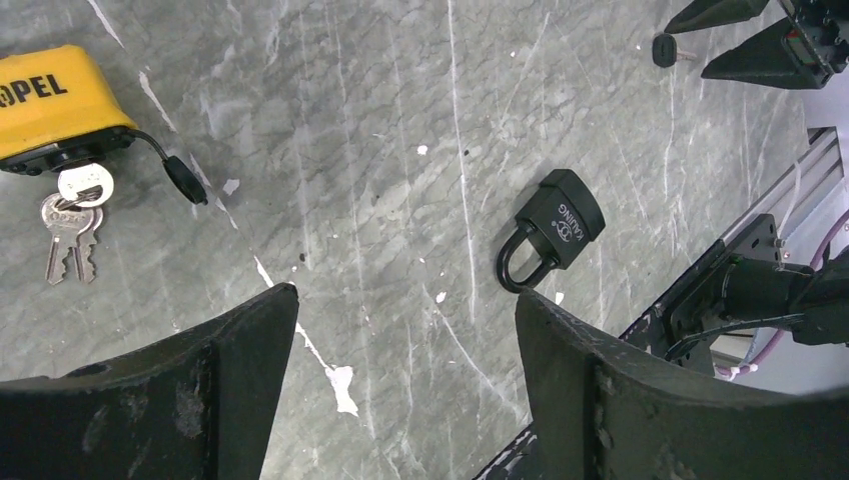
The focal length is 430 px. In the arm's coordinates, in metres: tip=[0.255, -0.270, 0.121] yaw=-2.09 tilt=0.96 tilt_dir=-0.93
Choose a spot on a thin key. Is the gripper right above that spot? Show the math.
Thin key: at (86, 240)
Going straight down, the gripper lands at: (319, 266)
Error right in the image ≈ -0.106 m
Error up in the image ≈ 0.016 m
Image right, in the arm's axes = (cos(yaw), sin(yaw)) = (cos(-2.09), sin(-2.09)) = (-0.496, -0.868)
Image up, in the arm's axes = (-sin(yaw), cos(yaw)) = (0.868, -0.496)
Move = error right × image right + error up × image up = -0.106 × (-0.496, -0.868) + 0.016 × (0.868, -0.496) = (0.066, 0.084) m
Target = tip + move = (0.255, -0.270) + (0.066, 0.084) = (0.321, -0.186) m
Length of the move = √(0.066² + 0.084²) = 0.107 m
Lined up (within 0.02 m)? 0.107 ≥ 0.02, so no
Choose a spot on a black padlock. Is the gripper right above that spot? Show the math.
Black padlock: at (558, 219)
Going straight down, the gripper lands at: (319, 266)
Error right in the image ≈ 0.156 m
Error up in the image ≈ 0.028 m
Image right, in the arm's axes = (cos(yaw), sin(yaw)) = (cos(-2.09), sin(-2.09)) = (-0.496, -0.868)
Image up, in the arm's axes = (-sin(yaw), cos(yaw)) = (0.868, -0.496)
Move = error right × image right + error up × image up = 0.156 × (-0.496, -0.868) + 0.028 × (0.868, -0.496) = (-0.053, -0.149) m
Target = tip + move = (0.255, -0.270) + (-0.053, -0.149) = (0.202, -0.419) m
Length of the move = √((-0.053)² + (-0.149)²) = 0.158 m
Lined up (within 0.02 m)? 0.158 ≥ 0.02, so no
